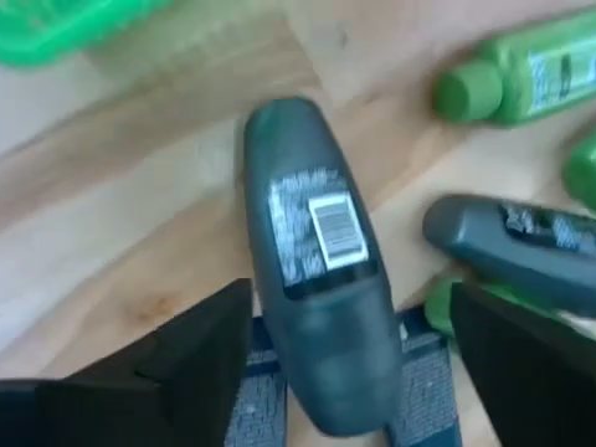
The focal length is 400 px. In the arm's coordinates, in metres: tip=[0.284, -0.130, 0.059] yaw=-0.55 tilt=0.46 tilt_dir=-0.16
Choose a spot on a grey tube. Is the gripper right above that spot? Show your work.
Grey tube: pixel (311, 286)
Going straight down, the gripper lands at: (329, 282)
Gap right in the image ≈ -0.005 m
Gap up in the image ≈ -0.001 m
Image right, in the arm's axes = (cos(yaw), sin(yaw)) = (cos(-0.55), sin(-0.55)) = (0.853, -0.523)
Image up, in the arm's axes = (-sin(yaw), cos(yaw)) = (0.523, 0.853)
Move = gap right · image right + gap up · image up = -0.005 · (0.853, -0.523) + (-0.001) · (0.523, 0.853) = (-0.005, 0.002) m
Goal = tip + move = (0.284, -0.130) + (-0.005, 0.002) = (0.279, -0.128) m
Distance to move = √((-0.005)² + 0.002²) = 0.005 m
Lined up (within 0.02 m)? 0.005 < 0.02, so yes
